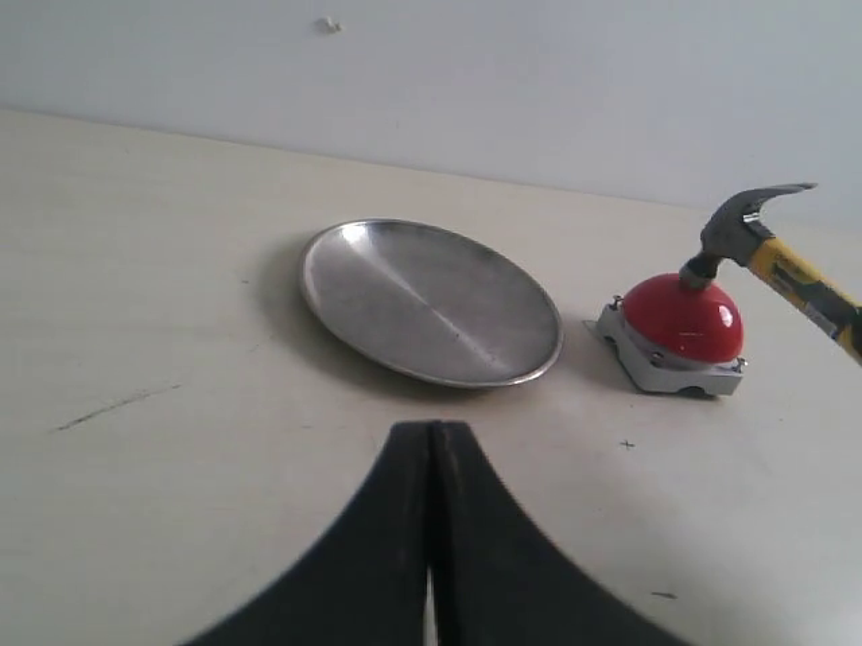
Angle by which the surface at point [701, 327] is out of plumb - 37°
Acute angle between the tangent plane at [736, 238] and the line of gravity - 8°
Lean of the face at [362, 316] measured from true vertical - 82°
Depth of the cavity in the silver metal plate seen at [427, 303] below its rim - 1.8 cm
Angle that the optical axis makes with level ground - 34°
